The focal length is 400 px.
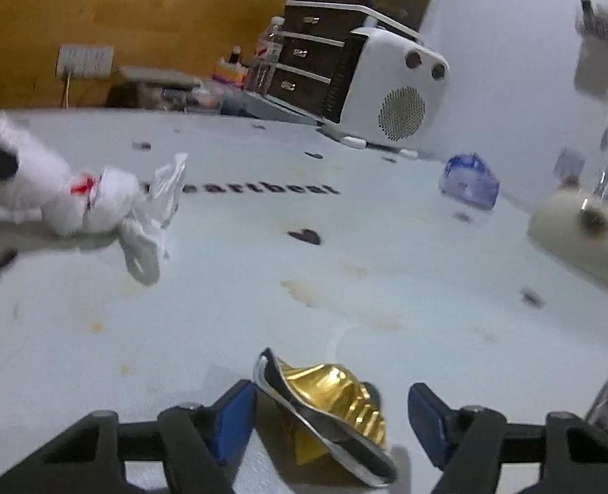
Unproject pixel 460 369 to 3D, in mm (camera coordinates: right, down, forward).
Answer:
(95, 74, 224)

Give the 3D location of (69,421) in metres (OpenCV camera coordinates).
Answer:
(-0.096, 0.066, 0.129)

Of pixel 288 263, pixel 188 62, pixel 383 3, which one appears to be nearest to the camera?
pixel 288 263

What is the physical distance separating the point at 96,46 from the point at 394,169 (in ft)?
3.102

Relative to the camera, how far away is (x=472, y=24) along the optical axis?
79.7 centimetres

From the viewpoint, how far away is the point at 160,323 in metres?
0.197

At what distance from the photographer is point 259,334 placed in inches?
8.30

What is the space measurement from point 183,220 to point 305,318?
0.447 feet

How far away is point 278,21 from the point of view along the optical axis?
959mm

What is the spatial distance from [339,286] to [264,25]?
123.9 centimetres

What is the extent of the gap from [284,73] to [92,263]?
889 millimetres

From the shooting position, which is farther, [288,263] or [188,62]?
[188,62]

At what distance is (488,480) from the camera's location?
0.183 ft

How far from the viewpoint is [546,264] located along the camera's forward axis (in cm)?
46.1

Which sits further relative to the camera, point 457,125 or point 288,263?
point 457,125

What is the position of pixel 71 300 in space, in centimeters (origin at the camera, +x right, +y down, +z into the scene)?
(-12.8, 2.6, 19.2)

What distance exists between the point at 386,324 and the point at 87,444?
204mm

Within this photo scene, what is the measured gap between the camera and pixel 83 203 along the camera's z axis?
22.8 cm

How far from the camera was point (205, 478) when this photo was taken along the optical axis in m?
0.060

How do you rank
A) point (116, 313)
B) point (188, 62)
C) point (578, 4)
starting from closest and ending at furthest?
point (116, 313) → point (578, 4) → point (188, 62)

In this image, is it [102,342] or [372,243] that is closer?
[102,342]

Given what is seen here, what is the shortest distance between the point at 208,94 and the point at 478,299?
86.3 centimetres

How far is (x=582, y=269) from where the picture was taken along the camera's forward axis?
0.473 m
